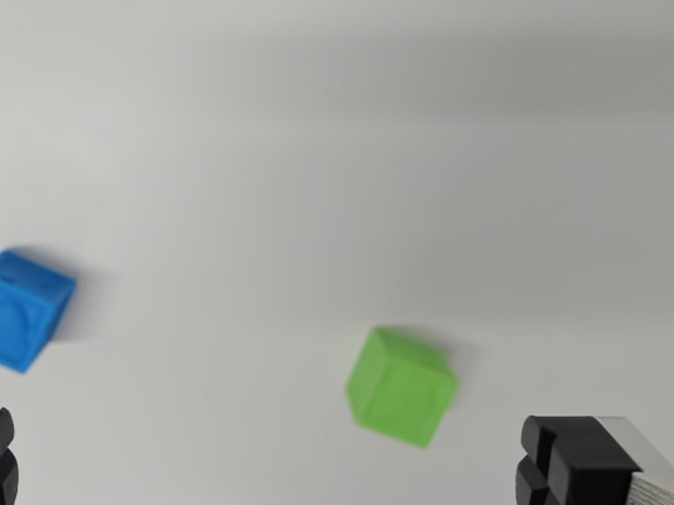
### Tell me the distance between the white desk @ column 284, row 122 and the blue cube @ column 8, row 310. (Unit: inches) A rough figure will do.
about 8 in

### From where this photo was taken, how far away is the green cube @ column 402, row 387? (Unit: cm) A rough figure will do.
about 43 cm

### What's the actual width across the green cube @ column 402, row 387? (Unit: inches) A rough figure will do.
about 3 in

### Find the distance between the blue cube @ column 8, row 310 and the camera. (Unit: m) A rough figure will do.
about 0.40 m

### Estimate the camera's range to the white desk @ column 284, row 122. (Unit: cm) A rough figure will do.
about 43 cm

